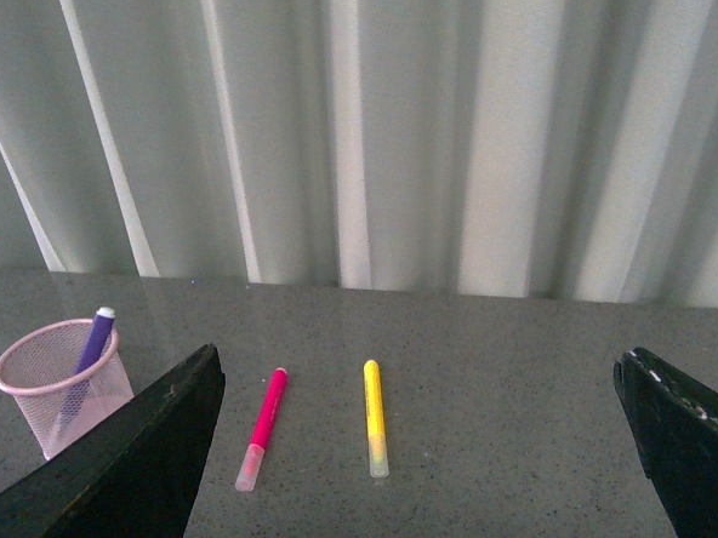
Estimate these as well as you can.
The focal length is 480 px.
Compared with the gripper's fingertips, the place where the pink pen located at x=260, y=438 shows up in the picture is lower.
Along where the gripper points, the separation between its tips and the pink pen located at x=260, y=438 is 21.1 centimetres.
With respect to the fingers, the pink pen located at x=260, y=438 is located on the left.
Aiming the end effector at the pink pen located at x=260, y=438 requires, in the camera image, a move down.
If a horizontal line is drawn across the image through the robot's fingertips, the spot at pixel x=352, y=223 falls above it.
